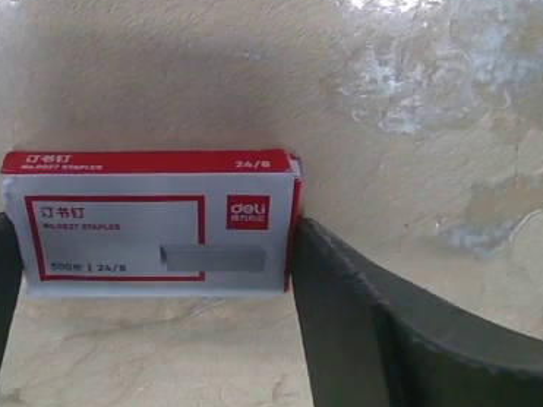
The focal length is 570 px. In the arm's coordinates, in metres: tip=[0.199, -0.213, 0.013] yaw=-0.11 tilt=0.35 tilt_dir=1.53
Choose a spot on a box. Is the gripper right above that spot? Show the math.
Box: pixel (183, 221)
Spot straight below the gripper: (156, 229)
Offset right in the image ≈ 0.007 m
Offset up in the image ≈ 0.008 m
Image right, in the arm's axes = (cos(yaw), sin(yaw)) = (cos(-0.11), sin(-0.11)) = (0.994, -0.110)
Image up, in the arm's axes = (-sin(yaw), cos(yaw)) = (0.110, 0.994)
Move = offset right * image right + offset up * image up = 0.007 * (0.994, -0.110) + 0.008 * (0.110, 0.994) = (0.008, 0.007) m
New position = tip + move = (0.199, -0.213) + (0.008, 0.007) = (0.207, -0.206) m
Distance to move = sqrt(0.008^2 + 0.007^2) = 0.011 m
Lined up (within 0.02 m)? 0.011 < 0.02, so yes
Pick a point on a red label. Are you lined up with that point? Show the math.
Red label: pixel (248, 211)
Spot straight below the gripper: (156, 229)
Offset right in the image ≈ 0.022 m
Offset up in the image ≈ 0.011 m
Image right, in the arm's axes = (cos(yaw), sin(yaw)) = (cos(-0.11), sin(-0.11)) = (0.994, -0.110)
Image up, in the arm's axes = (-sin(yaw), cos(yaw)) = (0.110, 0.994)
Move = offset right * image right + offset up * image up = 0.022 * (0.994, -0.110) + 0.011 * (0.110, 0.994) = (0.023, 0.009) m
New position = tip + move = (0.199, -0.213) + (0.023, 0.009) = (0.222, -0.204) m
Distance to move = sqrt(0.023^2 + 0.009^2) = 0.025 m
Lined up (within 0.02 m)? 0.025 >= 0.02, so no
